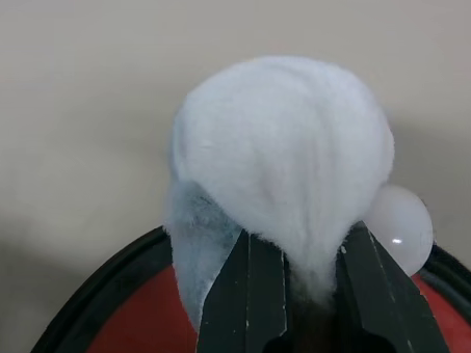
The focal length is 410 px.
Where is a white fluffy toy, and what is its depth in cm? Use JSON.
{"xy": [282, 146], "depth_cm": 7.2}
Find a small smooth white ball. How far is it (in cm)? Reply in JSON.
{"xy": [397, 219], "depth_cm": 9.3}
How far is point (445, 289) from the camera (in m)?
0.12
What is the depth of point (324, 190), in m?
0.07
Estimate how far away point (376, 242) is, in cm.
7.2
